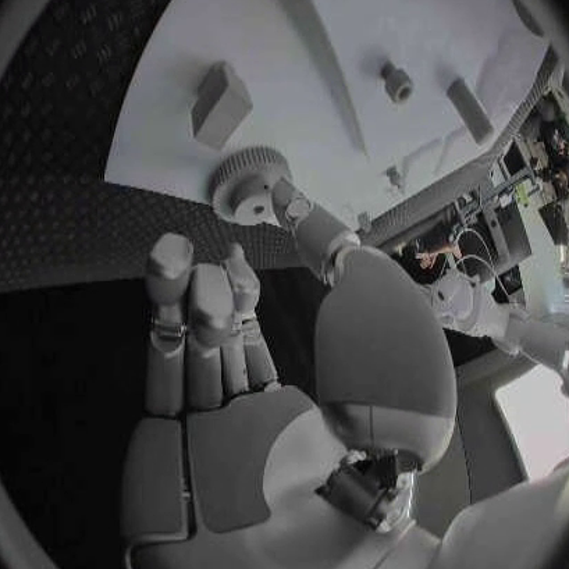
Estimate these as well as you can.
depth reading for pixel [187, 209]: 138 millimetres
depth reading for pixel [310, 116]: 97 millimetres
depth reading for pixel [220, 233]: 193 millimetres
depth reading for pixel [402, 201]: 312 millimetres
